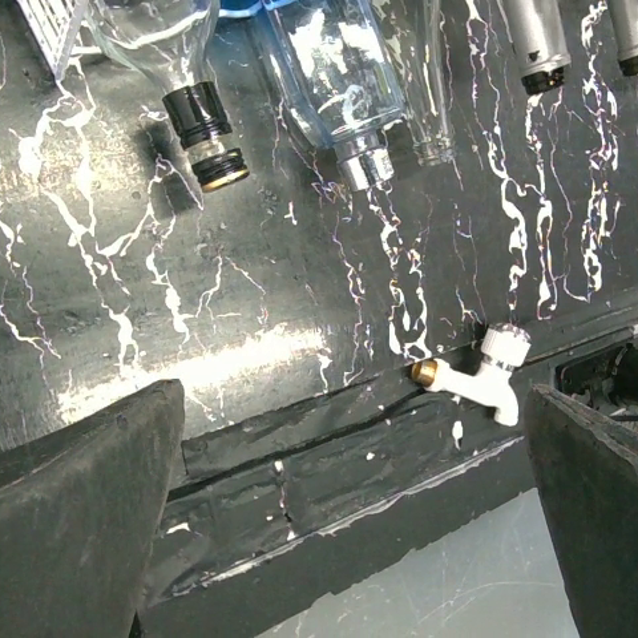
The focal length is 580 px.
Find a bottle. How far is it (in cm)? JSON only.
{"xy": [322, 40], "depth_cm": 32.7}
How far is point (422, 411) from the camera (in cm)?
47.9
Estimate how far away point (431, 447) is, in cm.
48.4
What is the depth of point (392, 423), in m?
0.464
